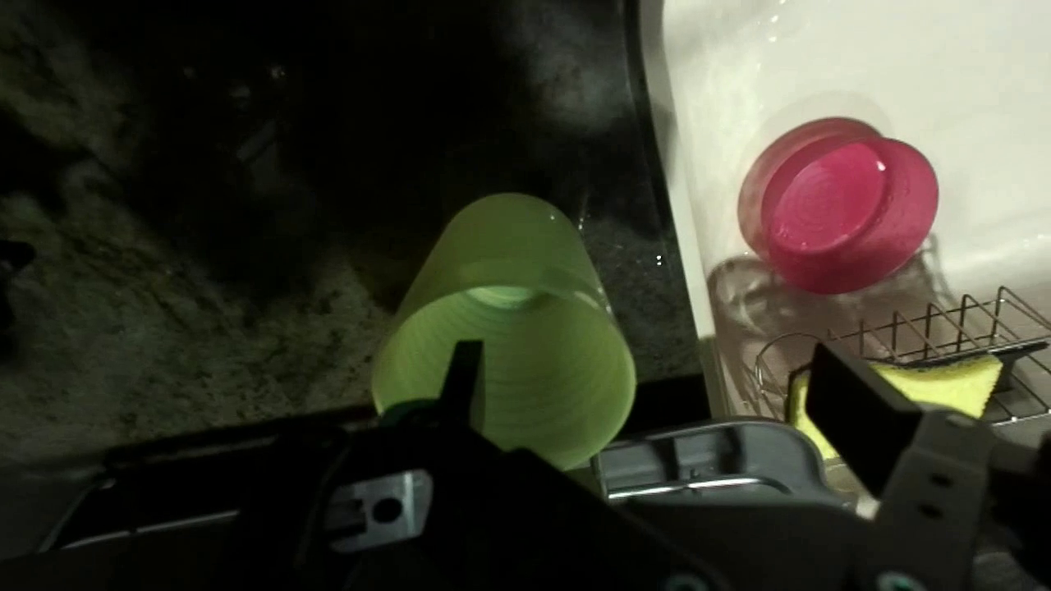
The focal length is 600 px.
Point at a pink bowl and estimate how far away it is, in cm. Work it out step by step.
Position in the image: (837, 206)
Endpoints: (752, 168), (919, 247)
Size in pixels = √((919 − 752)² + (247 − 168)²) = 185 px
Real size ≈ 13.2 cm
Distance from the camera = focal length × real size / size in pixels = 600 × 13.2 / 185 = 42.8 cm
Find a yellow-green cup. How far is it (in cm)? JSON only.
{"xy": [556, 339], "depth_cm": 22.2}
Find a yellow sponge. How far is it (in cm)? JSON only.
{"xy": [954, 384], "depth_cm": 35.5}
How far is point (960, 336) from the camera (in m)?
0.45
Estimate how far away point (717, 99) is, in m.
0.42
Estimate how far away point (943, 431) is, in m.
0.11
